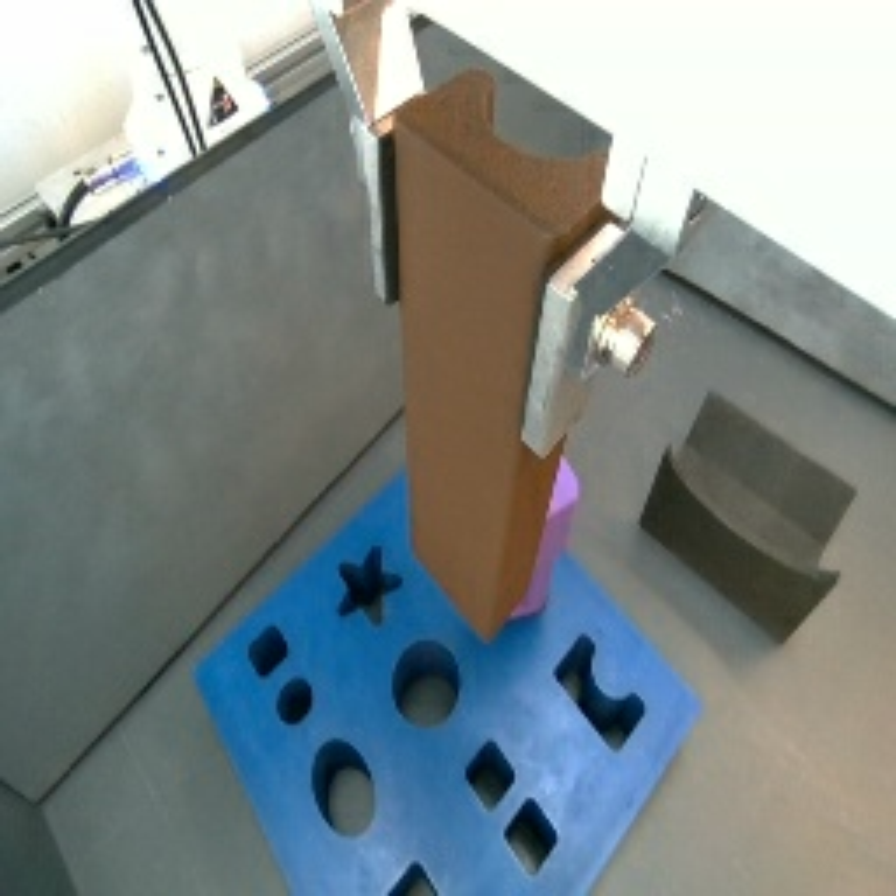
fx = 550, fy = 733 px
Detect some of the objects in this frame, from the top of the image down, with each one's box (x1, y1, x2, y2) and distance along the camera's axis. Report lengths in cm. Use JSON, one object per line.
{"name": "dark gray curved block", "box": [640, 392, 854, 640], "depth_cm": 44.2}
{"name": "purple block", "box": [511, 458, 581, 620], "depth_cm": 28.4}
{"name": "blue shape sorter board", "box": [196, 476, 700, 896], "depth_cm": 32.0}

